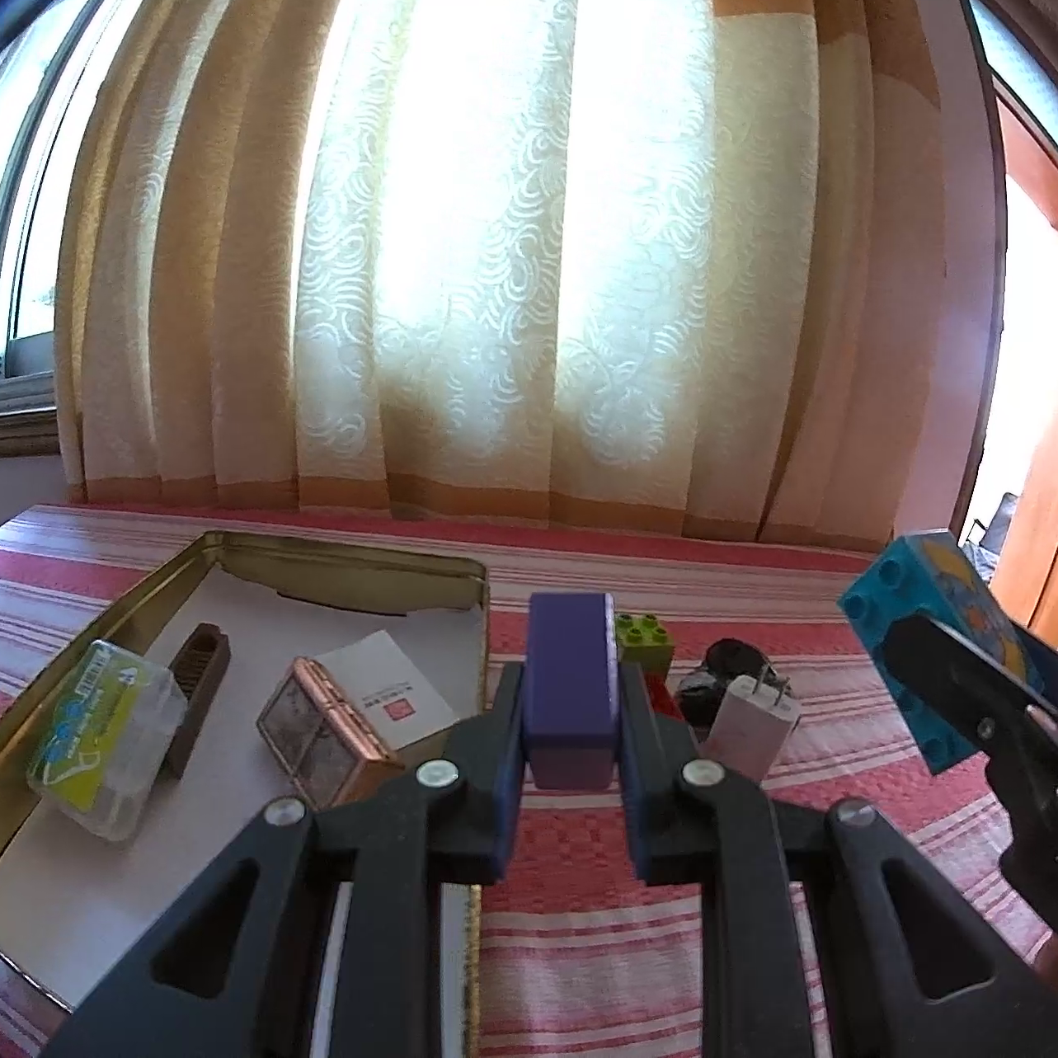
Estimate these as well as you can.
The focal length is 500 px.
Would `dist(the white card at (x=387, y=688)) < dist(the blue toy brick at (x=895, y=599))` evaluate to true, with dist measured from the camera? Return JSON. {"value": "no"}
Seen from the camera, which direction should I sweep my arm to get from the white card at (x=387, y=688) over to the white charger plug: left or right? Return JSON. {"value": "right"}
Imagine showing someone this image flipped left-to-right; which object would they see farther left, the white card at (x=387, y=688) or the green brick at (x=645, y=638)? Return JSON. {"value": "the green brick"}
Setting something down next to the white charger plug but not between the purple block at (x=571, y=688) and the white charger plug, which side of the white charger plug should it go, right or left? Return JSON. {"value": "right"}
